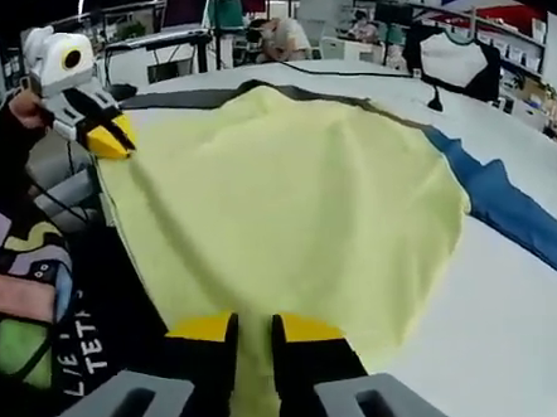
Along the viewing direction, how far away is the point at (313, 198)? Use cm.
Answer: Roughly 20.6 centimeters from the viewpoint.
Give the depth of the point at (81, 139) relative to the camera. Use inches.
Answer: That's 8.4 inches.
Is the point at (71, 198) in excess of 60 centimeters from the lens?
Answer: No
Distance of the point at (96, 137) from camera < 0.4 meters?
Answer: Yes
